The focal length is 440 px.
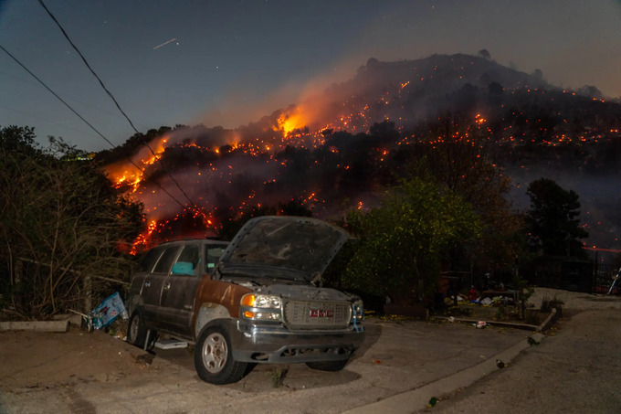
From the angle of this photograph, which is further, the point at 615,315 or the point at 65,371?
the point at 615,315

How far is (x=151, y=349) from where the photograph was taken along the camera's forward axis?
7156 mm

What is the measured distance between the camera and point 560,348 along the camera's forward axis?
8.35 m

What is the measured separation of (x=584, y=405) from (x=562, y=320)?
964 centimetres

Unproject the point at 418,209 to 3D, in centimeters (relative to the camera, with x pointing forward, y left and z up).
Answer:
(1304, -321, -8)

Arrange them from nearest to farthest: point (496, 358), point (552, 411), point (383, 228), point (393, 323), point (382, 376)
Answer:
point (552, 411) → point (382, 376) → point (496, 358) → point (393, 323) → point (383, 228)

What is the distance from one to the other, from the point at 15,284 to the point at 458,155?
22.3 meters

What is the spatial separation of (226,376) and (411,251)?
9.45 m

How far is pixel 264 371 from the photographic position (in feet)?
18.9

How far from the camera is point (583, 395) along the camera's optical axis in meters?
5.23

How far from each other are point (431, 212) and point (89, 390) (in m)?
10.3

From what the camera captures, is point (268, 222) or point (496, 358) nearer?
point (268, 222)

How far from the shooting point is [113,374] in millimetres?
5191

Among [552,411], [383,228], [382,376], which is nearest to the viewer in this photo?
[552,411]

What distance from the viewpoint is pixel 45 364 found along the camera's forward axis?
542 cm

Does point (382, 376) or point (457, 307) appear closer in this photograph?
point (382, 376)

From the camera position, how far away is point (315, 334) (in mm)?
5051

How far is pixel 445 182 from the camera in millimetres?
25250

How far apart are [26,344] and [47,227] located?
1.94 meters

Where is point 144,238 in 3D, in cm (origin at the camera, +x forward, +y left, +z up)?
(1085, 409, -79)

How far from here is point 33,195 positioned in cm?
724

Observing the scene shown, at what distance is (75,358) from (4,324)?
2.09 m

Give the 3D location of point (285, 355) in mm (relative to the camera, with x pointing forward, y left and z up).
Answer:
(4836, 276, -1637)
